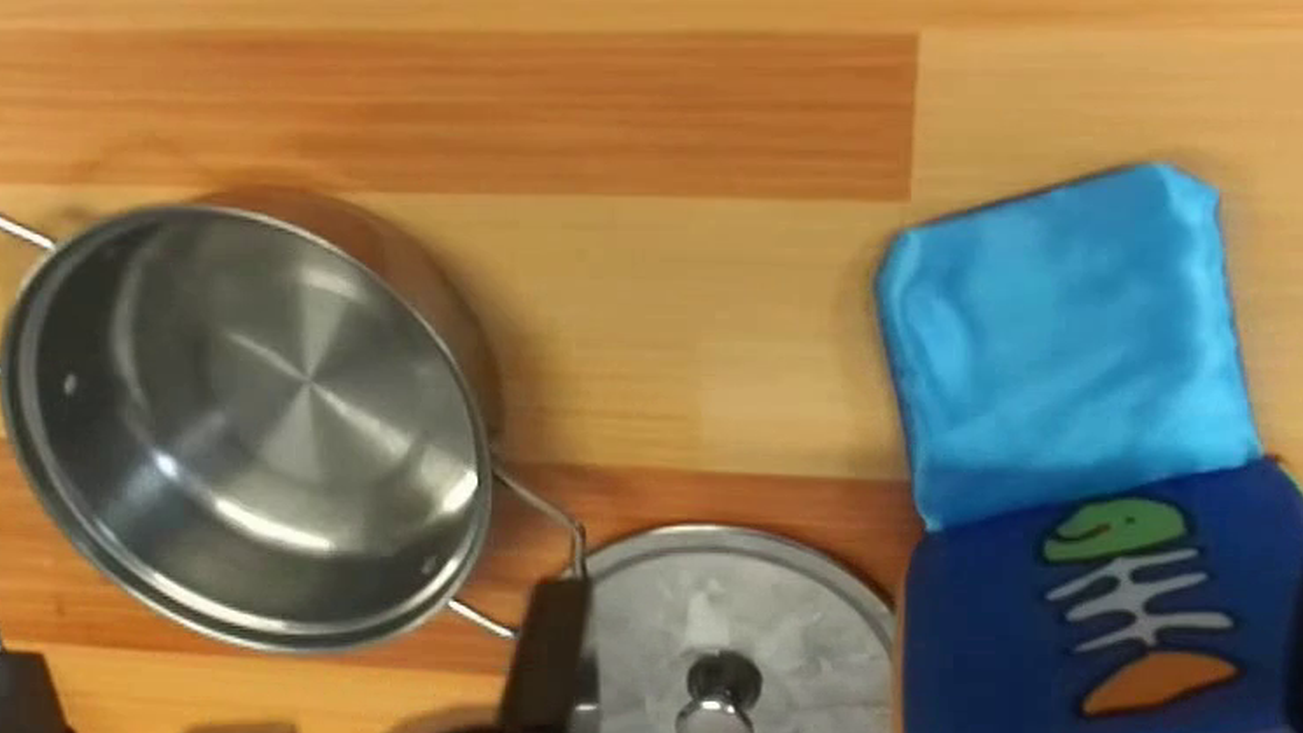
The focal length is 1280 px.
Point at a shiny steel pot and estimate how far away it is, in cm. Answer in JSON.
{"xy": [249, 401], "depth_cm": 28.9}
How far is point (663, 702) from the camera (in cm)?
31.4
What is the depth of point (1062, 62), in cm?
23.7
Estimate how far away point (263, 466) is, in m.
0.30
